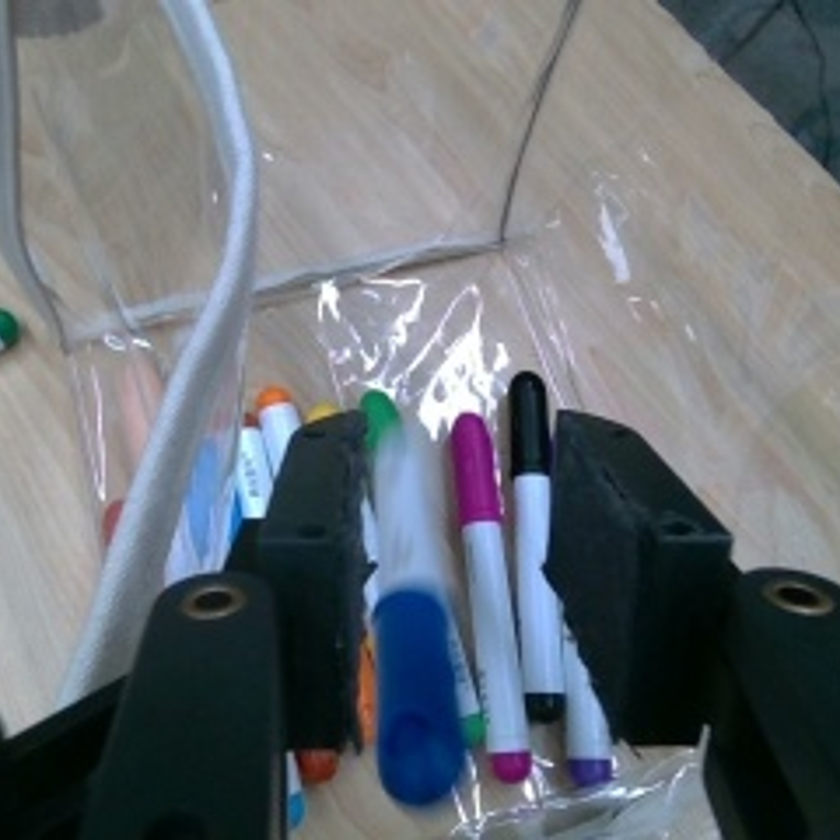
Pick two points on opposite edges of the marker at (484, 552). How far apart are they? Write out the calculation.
Actual size ≈ 13.2 cm
Opposite edges: (467, 414), (513, 782)
Size in pixels = √((513 − 467)² + (782 − 414)²) = 371 px
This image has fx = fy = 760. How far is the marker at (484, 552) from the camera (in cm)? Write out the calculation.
Depth = focal length × actual size / size in pixels = 760 × 13.2 / 371 = 27.0 cm
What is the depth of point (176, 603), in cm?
7.1
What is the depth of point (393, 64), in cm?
39.2
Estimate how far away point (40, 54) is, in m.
0.186
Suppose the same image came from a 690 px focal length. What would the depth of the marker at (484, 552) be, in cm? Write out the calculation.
Depth = focal length × actual size / size in pixels = 690 × 13.2 / 371 = 24.5 cm
